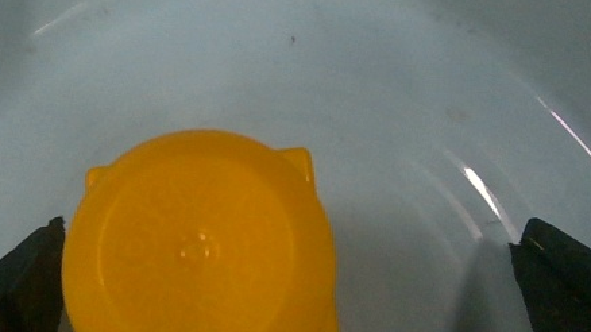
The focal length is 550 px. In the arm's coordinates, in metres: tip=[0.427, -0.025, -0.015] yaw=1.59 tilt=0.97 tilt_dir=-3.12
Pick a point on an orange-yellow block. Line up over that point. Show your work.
Orange-yellow block: pixel (199, 258)
Spot straight below the gripper: (285, 251)
Error right in the picture ≈ -0.013 m
Error up in the picture ≈ -0.009 m
Picture right, in the arm's axes = (cos(yaw), sin(yaw)) = (cos(1.59), sin(1.59)) = (-0.019, 1.000)
Picture up, in the arm's axes = (-sin(yaw), cos(yaw)) = (-1.000, -0.019)
Move = error right · picture right + error up · picture up = -0.013 · (-0.019, 1.000) + (-0.009) · (-1.000, -0.019) = (0.009, -0.013) m
Target = tip + move = (0.427, -0.025) + (0.009, -0.013) = (0.436, -0.038) m
Distance to move = √(0.009² + (-0.013)²) = 0.016 m
Lined up before moving (within 0.02 m)? 0.016 < 0.02, so yes
